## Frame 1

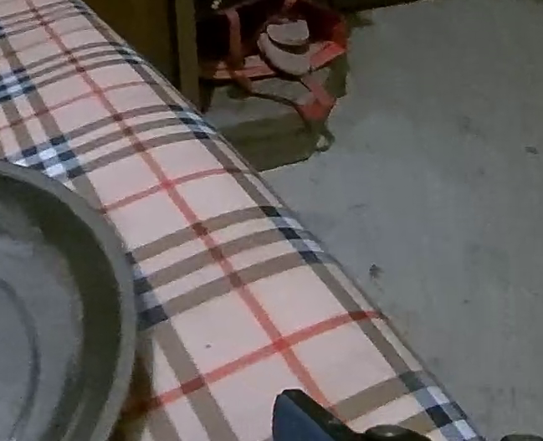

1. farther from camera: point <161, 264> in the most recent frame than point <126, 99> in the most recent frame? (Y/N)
N
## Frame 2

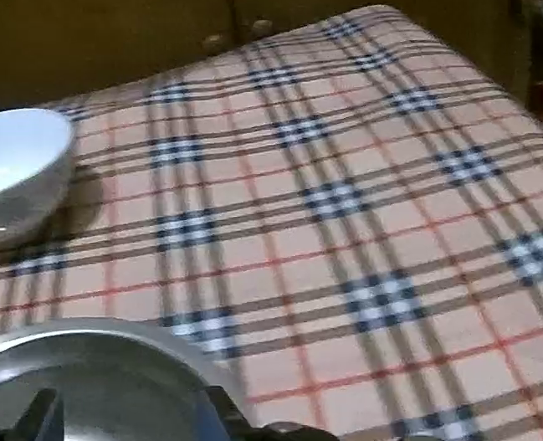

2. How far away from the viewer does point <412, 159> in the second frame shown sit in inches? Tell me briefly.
17.3 inches from the camera.
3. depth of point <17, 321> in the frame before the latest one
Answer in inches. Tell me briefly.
Roughly 7.6 inches from the viewpoint.
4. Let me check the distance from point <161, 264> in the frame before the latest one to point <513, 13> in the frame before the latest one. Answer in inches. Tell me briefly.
It's about 66.0 inches.
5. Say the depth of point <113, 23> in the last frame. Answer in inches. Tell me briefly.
About 27.2 inches.
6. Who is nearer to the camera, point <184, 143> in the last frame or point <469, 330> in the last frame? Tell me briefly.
point <469, 330> in the last frame
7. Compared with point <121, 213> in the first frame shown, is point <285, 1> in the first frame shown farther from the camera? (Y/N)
Y
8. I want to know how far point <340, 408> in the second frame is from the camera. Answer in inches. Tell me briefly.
I'd estimate 11.3 inches.
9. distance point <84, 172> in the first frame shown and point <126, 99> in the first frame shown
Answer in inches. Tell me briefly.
Straight line: 2.4 inches.
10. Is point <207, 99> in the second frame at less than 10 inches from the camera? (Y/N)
N
